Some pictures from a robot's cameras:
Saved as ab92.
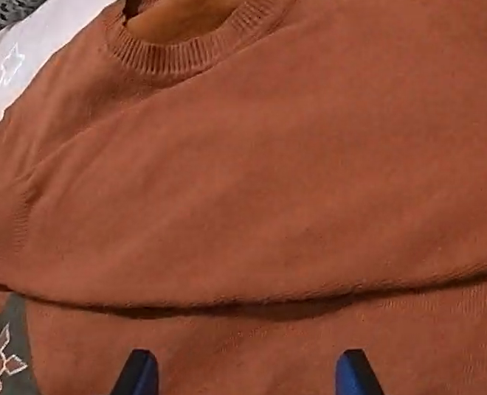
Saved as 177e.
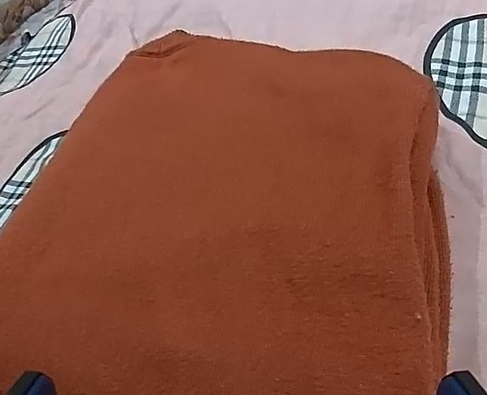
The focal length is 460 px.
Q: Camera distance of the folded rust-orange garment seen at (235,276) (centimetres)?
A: 17.3 cm
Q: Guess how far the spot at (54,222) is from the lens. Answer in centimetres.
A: 22.5 cm
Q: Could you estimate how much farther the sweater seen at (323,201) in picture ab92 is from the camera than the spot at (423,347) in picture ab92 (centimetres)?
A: 5.8 cm
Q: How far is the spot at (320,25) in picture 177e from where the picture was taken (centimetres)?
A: 35.2 cm
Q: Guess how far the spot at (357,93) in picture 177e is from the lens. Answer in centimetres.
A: 22.9 cm
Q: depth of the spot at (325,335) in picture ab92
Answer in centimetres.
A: 16.4 cm
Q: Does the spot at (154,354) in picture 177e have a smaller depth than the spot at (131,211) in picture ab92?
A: yes
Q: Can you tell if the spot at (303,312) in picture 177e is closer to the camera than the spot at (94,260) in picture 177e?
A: yes
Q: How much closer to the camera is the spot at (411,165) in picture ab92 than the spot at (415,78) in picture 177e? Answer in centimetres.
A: 5.3 cm
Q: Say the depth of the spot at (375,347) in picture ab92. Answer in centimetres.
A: 14.9 cm
